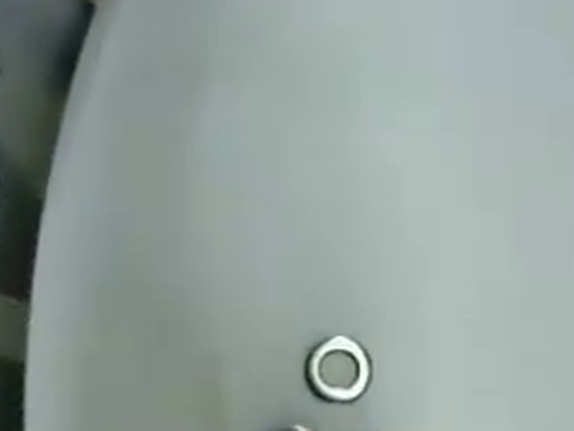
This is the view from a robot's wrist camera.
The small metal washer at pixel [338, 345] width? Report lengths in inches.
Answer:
The small metal washer at pixel [338, 345]: about 0.7 in.
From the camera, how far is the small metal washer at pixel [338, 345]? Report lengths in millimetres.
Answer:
Close to 130 mm.
